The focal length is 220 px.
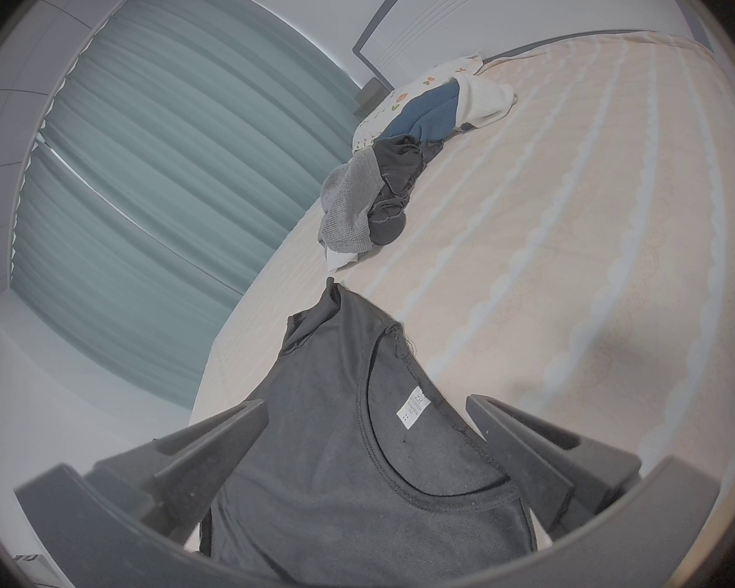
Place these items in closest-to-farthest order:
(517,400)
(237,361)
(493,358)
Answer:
(517,400) → (493,358) → (237,361)

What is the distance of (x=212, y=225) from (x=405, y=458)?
5.360ft

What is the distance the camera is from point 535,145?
0.208 meters

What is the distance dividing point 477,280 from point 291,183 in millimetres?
1471

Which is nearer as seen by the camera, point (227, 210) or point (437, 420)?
point (437, 420)

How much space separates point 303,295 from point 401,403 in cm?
34.7

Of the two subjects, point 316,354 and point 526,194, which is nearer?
point 526,194

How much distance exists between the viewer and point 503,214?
0.202 metres

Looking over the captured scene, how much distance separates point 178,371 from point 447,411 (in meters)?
2.383

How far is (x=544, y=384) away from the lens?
0.110 meters

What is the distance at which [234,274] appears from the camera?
1.432m

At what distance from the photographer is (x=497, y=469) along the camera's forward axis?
0.100m

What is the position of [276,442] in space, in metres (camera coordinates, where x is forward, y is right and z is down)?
(0.256, -0.126, 0.208)

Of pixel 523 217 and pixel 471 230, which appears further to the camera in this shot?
pixel 471 230

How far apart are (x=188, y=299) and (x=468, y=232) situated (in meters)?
1.851

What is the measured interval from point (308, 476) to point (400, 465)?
118 mm

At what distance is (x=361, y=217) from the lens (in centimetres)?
31.5

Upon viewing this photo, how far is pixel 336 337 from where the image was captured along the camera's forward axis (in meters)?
0.287

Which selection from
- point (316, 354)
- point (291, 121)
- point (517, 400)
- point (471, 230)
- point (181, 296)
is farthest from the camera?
point (181, 296)

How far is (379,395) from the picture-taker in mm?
196

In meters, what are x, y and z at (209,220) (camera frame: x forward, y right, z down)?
(1.218, -1.046, -0.487)

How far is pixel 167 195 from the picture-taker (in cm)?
103.0

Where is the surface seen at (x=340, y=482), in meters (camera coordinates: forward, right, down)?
(0.164, -0.024, 0.174)
